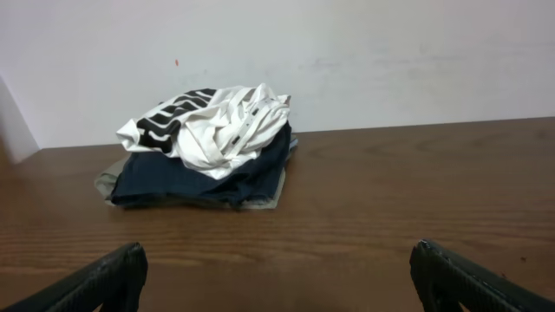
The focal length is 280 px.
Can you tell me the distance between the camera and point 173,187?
36.4cm

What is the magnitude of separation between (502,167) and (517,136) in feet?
0.497

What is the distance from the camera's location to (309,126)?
2.043ft

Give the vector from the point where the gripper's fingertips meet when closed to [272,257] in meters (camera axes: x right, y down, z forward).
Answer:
(-0.007, 0.084, 0.232)

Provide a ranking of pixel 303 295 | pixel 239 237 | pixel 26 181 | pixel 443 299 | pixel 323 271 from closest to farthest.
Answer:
pixel 443 299, pixel 303 295, pixel 323 271, pixel 239 237, pixel 26 181

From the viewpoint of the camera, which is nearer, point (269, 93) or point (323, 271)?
point (323, 271)

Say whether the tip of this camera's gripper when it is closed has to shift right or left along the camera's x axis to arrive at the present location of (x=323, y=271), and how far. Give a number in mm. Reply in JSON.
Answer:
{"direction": "right", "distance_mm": 48}

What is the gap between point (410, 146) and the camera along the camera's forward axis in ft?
1.772

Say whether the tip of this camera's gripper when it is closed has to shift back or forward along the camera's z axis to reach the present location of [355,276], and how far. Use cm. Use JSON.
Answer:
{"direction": "forward", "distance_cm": 20.3}

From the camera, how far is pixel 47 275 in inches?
12.76

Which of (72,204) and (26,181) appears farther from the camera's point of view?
(26,181)

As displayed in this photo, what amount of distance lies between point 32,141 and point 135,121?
1.377ft

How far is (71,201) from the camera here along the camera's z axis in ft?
1.481

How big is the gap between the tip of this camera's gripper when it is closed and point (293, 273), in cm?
23.2

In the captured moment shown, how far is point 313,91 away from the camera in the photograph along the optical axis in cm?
58.6

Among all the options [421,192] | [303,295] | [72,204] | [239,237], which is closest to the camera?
[303,295]

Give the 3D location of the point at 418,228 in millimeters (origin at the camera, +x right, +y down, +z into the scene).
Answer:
(175, 91, 353)

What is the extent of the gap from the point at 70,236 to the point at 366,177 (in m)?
0.441

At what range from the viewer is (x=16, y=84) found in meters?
0.577

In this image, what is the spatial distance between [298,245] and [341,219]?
0.073m

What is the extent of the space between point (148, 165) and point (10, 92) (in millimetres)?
440

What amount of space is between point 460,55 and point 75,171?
0.790m

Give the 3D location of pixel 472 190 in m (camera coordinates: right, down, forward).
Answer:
(0.285, 0.050, 0.413)

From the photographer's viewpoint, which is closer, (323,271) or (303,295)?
(303,295)

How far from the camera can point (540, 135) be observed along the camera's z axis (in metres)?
0.549

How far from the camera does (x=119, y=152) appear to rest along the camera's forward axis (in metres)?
0.602

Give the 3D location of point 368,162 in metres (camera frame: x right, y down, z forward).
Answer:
(0.158, 0.011, 0.502)
